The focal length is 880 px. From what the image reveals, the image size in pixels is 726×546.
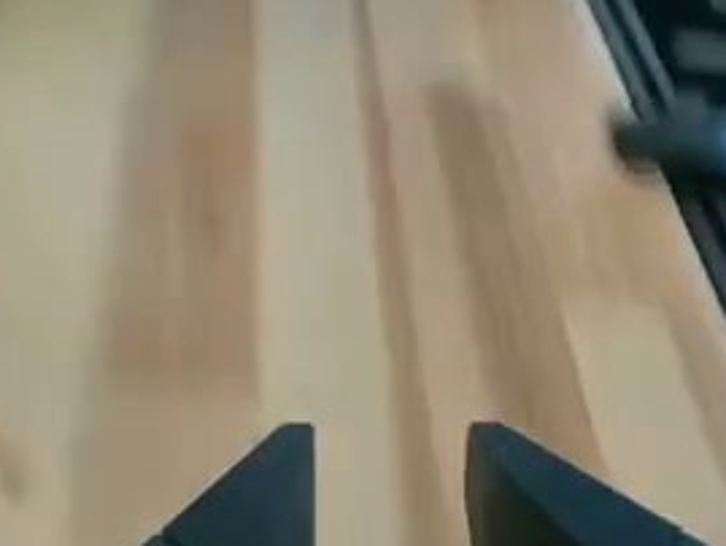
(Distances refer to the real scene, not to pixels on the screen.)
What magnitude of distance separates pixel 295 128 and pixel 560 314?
0.104 m

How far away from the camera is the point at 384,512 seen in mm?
203

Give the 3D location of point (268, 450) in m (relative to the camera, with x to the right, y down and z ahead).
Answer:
(-0.011, 0.020, 0.096)

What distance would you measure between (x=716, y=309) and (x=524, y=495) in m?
0.212

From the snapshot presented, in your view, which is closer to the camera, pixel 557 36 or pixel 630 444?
pixel 630 444

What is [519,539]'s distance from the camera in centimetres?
8.6

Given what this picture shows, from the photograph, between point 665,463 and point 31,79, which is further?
point 31,79

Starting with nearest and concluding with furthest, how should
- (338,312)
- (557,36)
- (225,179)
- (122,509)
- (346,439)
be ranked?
(122,509) → (346,439) → (338,312) → (225,179) → (557,36)

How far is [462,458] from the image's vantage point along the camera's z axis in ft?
0.713

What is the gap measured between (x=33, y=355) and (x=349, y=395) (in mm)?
79

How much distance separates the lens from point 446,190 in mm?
285

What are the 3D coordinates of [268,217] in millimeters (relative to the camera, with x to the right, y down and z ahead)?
(-29, -16, 260)

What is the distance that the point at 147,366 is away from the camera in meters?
0.216

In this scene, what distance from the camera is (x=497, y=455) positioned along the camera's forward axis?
9.5cm

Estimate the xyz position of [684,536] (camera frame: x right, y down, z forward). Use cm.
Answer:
(2.7, 2.3, 7.5)

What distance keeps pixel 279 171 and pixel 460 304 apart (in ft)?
0.232

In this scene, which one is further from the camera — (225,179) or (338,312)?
(225,179)

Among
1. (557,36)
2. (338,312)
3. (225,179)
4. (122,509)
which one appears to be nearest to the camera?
(122,509)

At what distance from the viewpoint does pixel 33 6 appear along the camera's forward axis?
0.304 meters

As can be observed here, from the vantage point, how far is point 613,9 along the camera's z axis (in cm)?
39.0

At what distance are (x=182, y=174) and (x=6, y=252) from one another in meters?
0.059

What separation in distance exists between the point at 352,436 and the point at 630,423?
0.078 metres

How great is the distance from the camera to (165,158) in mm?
268
